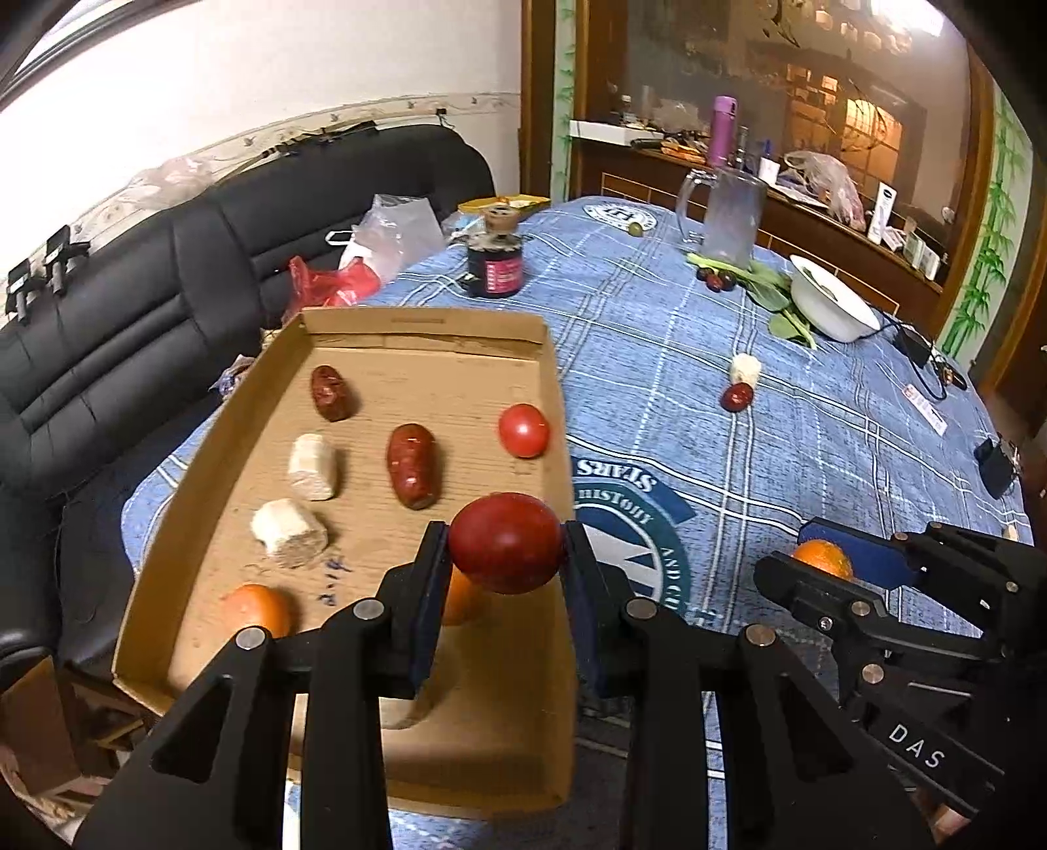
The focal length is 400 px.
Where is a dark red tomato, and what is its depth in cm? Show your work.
Pixel: (507, 541)
Edge pixels: (448, 543), (562, 543)
Apparent size = 562 - 448 = 114 px
Actual size ≈ 3.2 cm
Distance from the camera = focal length · actual size / apparent size = 400 · 3.2 / 114 = 11.2 cm
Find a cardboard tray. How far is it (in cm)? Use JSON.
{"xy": [492, 750], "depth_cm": 12.9}
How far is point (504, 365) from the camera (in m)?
0.311
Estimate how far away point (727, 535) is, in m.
0.210
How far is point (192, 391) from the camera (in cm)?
78.7
